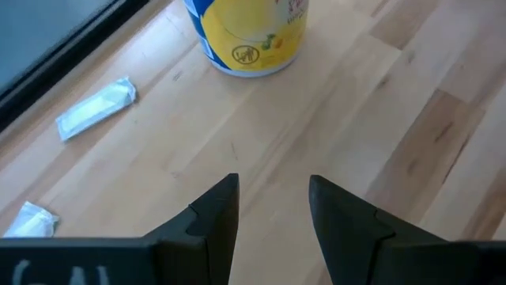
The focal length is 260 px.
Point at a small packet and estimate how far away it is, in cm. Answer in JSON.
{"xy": [115, 97], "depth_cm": 26.1}
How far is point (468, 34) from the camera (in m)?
0.25
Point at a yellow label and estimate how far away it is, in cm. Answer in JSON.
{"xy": [254, 28], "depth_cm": 19.2}
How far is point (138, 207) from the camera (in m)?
0.22
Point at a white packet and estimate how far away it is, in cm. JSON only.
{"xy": [32, 225], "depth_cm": 22.5}
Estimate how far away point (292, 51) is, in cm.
23.9
